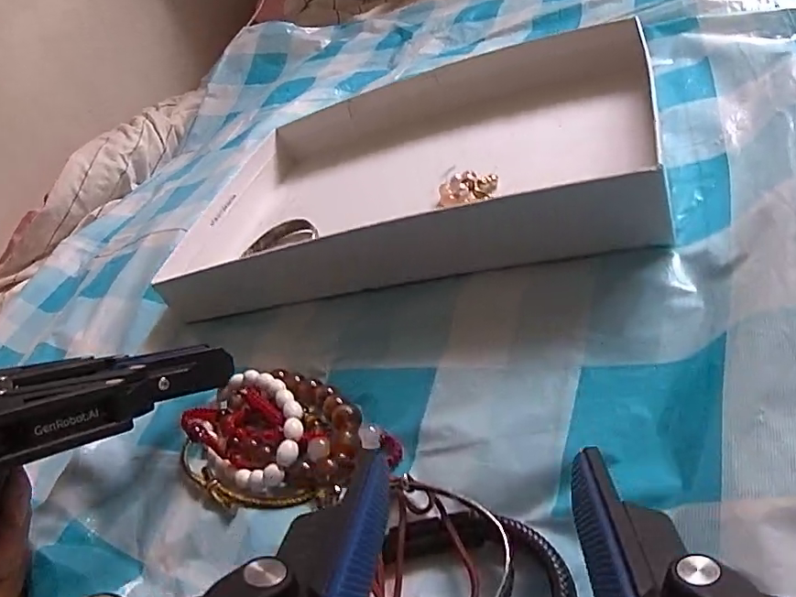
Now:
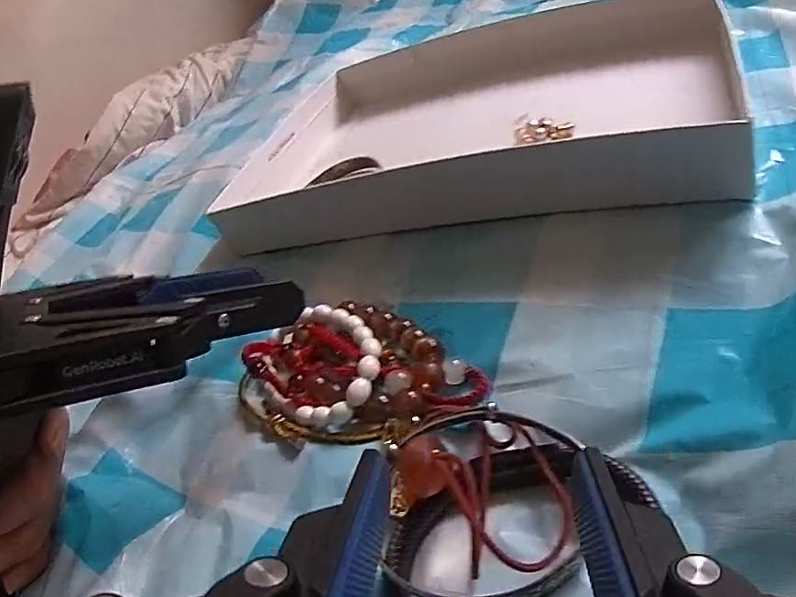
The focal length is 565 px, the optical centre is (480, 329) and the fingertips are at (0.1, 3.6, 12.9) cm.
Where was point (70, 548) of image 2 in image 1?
out of view
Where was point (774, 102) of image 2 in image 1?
[699, 136]
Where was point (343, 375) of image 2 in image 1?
[272, 438]
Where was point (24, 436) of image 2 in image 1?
out of view
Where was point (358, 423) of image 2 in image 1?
[287, 487]
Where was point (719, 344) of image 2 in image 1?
[632, 402]
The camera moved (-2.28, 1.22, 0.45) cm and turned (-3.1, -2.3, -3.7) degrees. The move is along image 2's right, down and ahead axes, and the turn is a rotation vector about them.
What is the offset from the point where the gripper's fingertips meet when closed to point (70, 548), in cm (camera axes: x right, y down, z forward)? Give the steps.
Same point in image 1: out of view, so can't triangulate
Depth ≈ 17.4 cm
Right of the camera ≈ -17.0 cm
Down from the camera ≈ 9.1 cm
Offset = (right, down, depth) - fingertips = (-17.0, 9.1, 17.4) - (0.1, 3.6, 12.9) = (-17.1, 5.5, 4.5) cm
Between the fingers? no
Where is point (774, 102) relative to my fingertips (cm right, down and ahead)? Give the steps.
Same point in image 1: (699, 136)
Lens distortion: too large to triangulate
Depth ≈ 23.4 cm
Right of the camera ≈ 14.4 cm
Down from the camera ≈ -11.2 cm
Offset = (right, down, depth) - fingertips = (14.4, -11.2, 23.4) - (0.1, 3.6, 12.9) = (14.3, -14.8, 10.5) cm
Between the fingers? no
